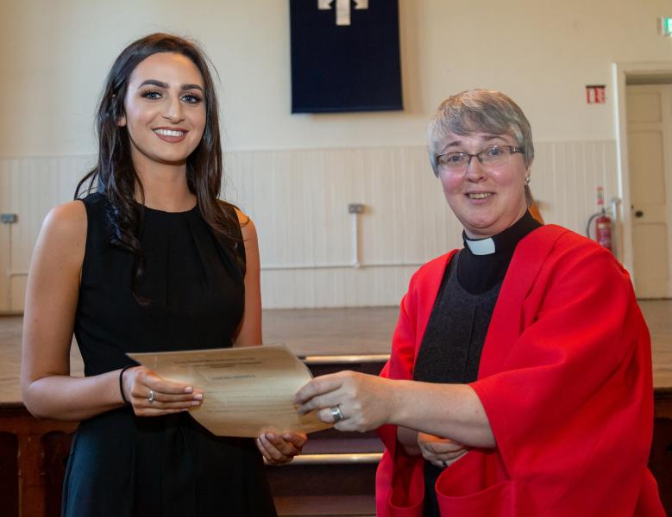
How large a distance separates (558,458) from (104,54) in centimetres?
697

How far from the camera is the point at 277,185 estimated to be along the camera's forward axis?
23.1ft

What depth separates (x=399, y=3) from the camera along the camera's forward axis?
6887 mm

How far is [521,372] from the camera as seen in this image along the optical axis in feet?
3.58

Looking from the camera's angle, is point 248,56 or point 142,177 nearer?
point 142,177

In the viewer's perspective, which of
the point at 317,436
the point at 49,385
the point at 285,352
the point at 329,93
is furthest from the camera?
the point at 329,93

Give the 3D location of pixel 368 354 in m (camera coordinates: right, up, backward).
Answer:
(0.17, -0.51, -3.49)

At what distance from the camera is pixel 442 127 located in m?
1.33

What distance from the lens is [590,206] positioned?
6965 millimetres

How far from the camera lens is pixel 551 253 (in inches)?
47.7

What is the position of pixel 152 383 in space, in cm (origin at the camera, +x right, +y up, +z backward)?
(-31, -21, -110)

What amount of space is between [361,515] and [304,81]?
5011mm

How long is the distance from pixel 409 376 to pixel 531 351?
1.18 feet

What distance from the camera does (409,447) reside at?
4.41 feet

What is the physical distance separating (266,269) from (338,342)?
3.11 m

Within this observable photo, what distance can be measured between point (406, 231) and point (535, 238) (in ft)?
18.8

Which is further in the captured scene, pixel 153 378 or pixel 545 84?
pixel 545 84

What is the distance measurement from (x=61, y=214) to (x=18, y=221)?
6.41 m

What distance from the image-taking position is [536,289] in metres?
1.18

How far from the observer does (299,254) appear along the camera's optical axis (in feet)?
23.2

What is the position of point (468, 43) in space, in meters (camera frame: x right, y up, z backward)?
(1.39, 2.25, -6.91)

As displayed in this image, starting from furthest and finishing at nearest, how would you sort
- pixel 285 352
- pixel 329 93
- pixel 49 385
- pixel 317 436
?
pixel 329 93 → pixel 317 436 → pixel 49 385 → pixel 285 352

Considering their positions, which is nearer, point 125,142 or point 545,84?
point 125,142
